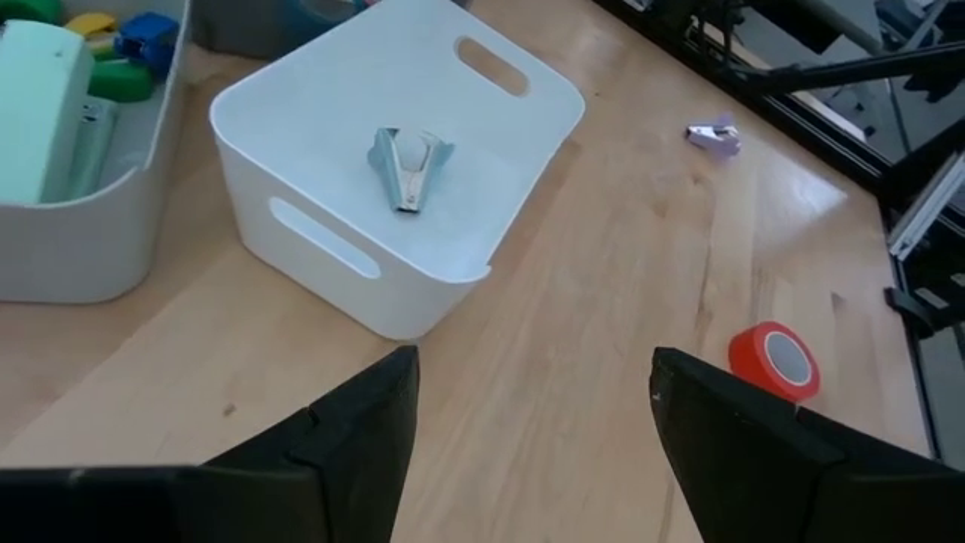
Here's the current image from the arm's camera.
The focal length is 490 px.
**To drag the grey bin seen at <76, 243> toward the middle of the image, which side of it do you hold, left or right?
A. right B. left**
A

**With sorted(objs, key=lambda o: o.x), would the grey bin seen at <76, 243> appear before or after a detection at the image's centre column?
A. before B. after**
A

